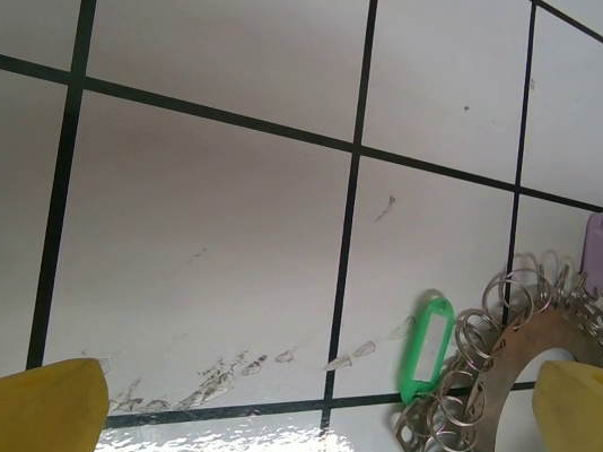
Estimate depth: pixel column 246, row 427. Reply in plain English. About 158 millimeters from the camera.
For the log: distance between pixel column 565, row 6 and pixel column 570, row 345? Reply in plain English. Looks like 186 millimeters.
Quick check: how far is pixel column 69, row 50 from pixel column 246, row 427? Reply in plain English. roughly 134 millimeters
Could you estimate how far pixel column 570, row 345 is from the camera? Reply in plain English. 241 millimeters, roughly.
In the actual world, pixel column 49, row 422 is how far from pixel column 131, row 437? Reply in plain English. Looks like 71 millimeters.
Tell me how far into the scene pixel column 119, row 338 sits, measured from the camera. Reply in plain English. The camera is 138 millimeters from pixel column 119, row 338.
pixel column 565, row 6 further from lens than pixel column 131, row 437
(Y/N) Y.
